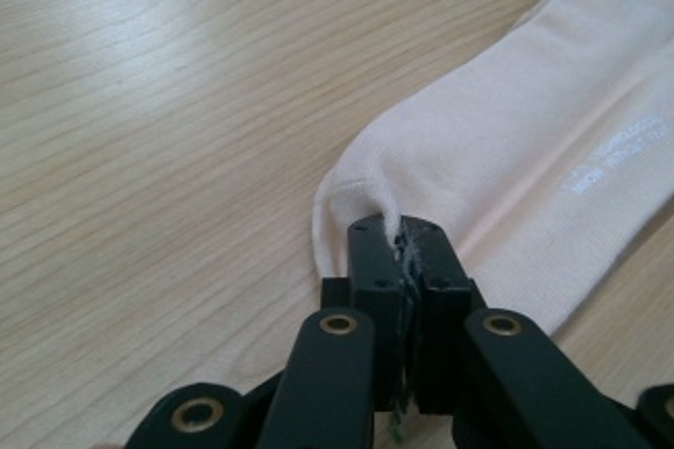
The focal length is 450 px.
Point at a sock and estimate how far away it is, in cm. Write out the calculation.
Pixel: (538, 152)
Edge pixels: (465, 66), (623, 247)
Size in the image = √((623 - 465)² + (247 - 66)²) = 240 px
Real size ≈ 7.2 cm
Distance from the camera = focal length × real size / size in the image = 450 × 7.2 / 240 = 13.5 cm
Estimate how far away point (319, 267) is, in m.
0.114
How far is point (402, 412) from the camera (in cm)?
8.8
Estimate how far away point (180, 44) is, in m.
0.153
